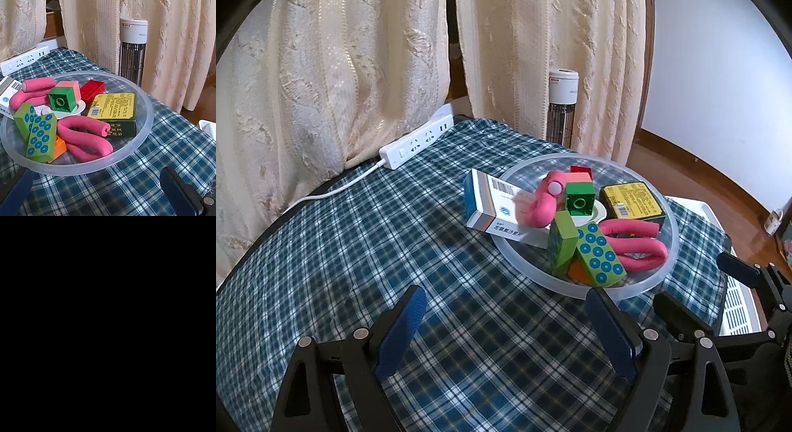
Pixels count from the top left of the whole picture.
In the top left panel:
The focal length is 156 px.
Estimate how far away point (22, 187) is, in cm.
8.8
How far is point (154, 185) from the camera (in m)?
0.16
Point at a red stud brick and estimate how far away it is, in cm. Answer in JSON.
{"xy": [92, 89], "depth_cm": 27.5}
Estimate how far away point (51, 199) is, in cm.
15.0
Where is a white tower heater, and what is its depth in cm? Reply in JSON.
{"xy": [133, 51], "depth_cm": 57.7}
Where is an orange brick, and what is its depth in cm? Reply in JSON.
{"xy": [60, 146], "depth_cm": 18.7}
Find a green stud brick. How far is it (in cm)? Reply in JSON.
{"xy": [62, 98], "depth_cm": 21.3}
